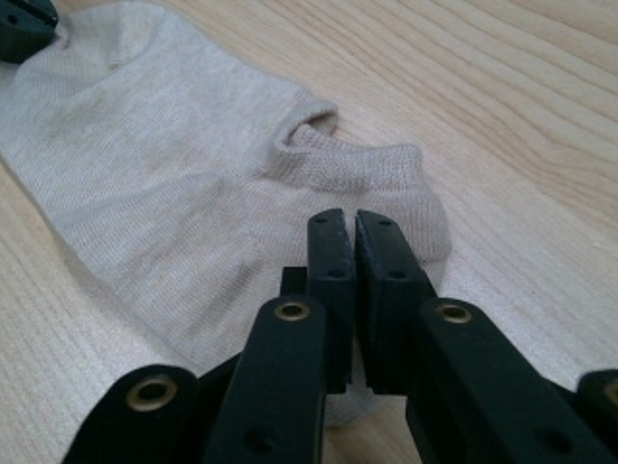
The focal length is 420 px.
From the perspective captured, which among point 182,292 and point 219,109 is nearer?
point 182,292

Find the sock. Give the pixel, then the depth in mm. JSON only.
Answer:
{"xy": [155, 174], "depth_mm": 110}

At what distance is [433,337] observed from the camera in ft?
0.212

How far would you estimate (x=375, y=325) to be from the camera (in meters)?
0.077

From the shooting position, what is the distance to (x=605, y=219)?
0.375 feet

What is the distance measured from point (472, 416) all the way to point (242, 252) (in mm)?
59

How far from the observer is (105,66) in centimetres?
14.0

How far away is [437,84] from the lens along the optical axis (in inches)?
5.55

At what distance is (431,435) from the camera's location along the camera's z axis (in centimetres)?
6.7

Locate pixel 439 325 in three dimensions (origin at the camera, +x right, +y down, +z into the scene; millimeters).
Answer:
(21, 15, 66)

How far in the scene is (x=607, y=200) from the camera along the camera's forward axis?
4.60 inches

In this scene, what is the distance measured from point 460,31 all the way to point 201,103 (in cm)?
9.8

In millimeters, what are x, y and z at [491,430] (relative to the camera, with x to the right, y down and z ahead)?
(21, 23, 49)

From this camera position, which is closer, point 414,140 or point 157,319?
point 157,319

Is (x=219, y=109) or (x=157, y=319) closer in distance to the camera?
(x=157, y=319)

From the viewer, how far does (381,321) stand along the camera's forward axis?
76 mm

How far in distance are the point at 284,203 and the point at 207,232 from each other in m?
0.020

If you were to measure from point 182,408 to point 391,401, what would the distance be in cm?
4.6
